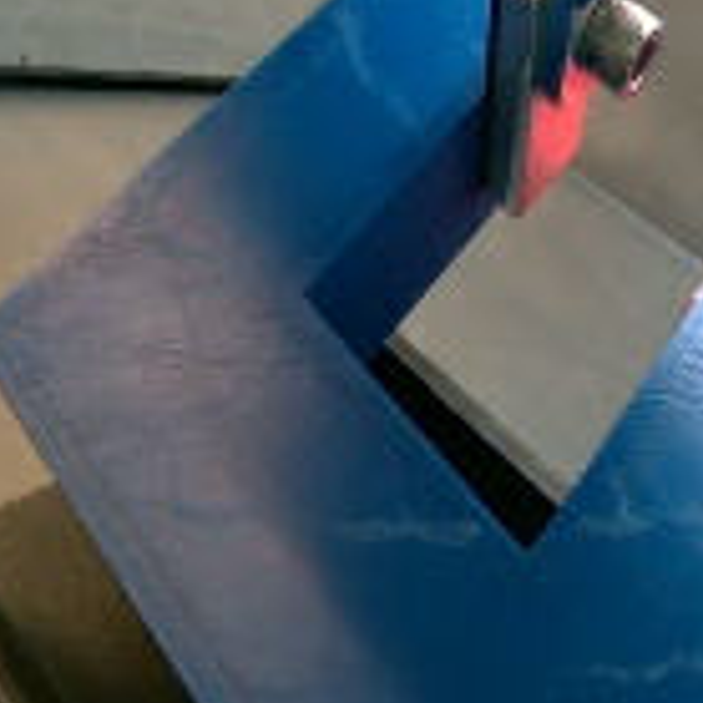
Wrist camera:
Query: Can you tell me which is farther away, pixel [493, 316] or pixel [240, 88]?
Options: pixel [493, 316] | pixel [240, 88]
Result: pixel [493, 316]
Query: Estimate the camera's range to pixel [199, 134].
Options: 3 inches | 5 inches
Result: 5 inches
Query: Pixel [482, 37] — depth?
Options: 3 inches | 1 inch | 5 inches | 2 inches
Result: 5 inches
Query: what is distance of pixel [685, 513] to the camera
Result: 4 inches
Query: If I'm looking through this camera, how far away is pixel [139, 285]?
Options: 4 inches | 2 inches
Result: 4 inches
